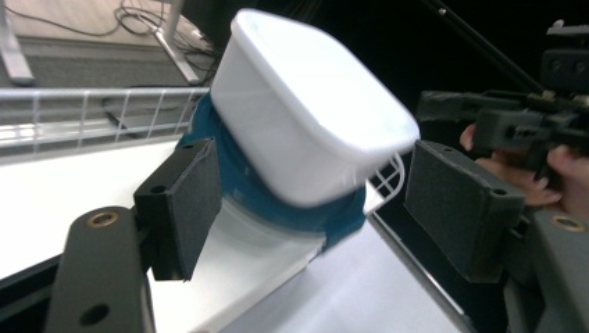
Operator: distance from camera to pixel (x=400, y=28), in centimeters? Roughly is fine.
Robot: ~126 cm
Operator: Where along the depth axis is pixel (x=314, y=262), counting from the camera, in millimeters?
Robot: ~526 mm
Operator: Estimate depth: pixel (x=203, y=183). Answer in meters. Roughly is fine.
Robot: ~0.10 m
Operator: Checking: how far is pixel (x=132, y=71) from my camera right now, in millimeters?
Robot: ~1669 mm
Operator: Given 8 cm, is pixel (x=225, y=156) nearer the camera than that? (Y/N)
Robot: N
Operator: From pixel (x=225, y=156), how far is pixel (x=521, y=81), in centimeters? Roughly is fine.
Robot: ~124 cm
